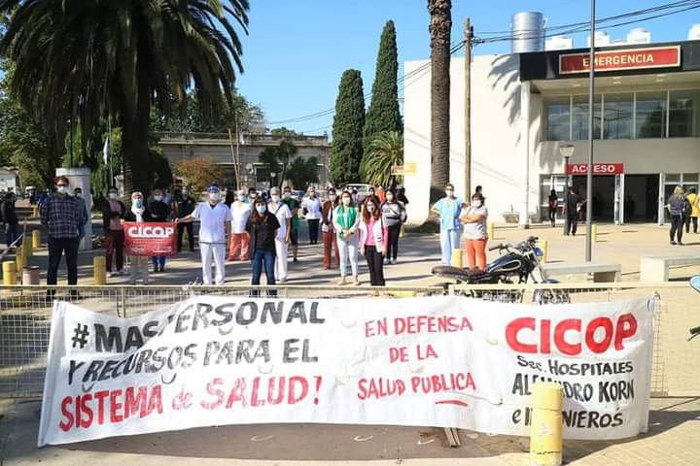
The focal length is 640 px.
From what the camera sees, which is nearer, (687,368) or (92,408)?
(92,408)

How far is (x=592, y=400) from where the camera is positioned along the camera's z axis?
4.92 metres

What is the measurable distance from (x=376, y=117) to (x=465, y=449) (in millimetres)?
54588

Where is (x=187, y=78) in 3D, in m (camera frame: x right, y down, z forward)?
(-4.74, -4.51, 18.53)

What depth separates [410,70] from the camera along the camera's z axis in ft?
117

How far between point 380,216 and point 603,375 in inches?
254

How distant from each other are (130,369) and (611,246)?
18.9 meters

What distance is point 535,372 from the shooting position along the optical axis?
4895mm

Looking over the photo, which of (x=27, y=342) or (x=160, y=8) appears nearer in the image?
(x=27, y=342)

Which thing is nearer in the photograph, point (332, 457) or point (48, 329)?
point (332, 457)

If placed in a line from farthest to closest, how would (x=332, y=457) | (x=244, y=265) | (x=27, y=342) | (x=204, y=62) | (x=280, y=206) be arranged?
(x=204, y=62) → (x=244, y=265) → (x=280, y=206) → (x=27, y=342) → (x=332, y=457)

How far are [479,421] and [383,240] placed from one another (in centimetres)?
638

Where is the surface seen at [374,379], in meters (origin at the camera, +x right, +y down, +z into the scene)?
(0.19, 1.11, 4.85)

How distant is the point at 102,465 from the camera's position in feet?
15.0

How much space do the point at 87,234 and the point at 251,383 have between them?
15932 mm

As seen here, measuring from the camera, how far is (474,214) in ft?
39.7

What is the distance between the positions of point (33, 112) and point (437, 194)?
48.1 ft

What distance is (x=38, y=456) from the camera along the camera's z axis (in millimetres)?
4734

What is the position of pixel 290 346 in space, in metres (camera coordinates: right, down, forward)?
(-0.46, 0.87, 4.88)

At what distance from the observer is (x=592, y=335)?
498cm

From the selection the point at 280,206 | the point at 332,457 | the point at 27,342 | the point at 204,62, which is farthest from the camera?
the point at 204,62

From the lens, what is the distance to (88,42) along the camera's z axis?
1762 cm

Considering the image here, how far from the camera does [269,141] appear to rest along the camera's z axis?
77.2 metres
